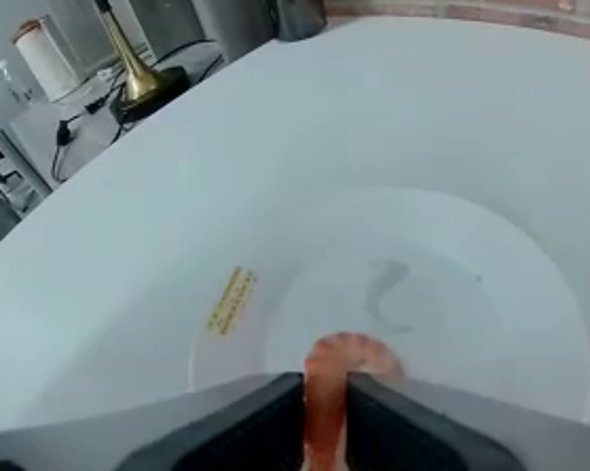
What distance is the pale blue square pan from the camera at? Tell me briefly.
No pale blue square pan in view, so I can't say.
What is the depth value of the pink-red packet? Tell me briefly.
I don't see a pink-red packet.
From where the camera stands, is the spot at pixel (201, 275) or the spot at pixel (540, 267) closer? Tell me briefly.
The spot at pixel (540, 267), it seems.
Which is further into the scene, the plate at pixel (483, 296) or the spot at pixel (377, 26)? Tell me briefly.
That would be the spot at pixel (377, 26).
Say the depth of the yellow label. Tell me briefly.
That's 5 inches.
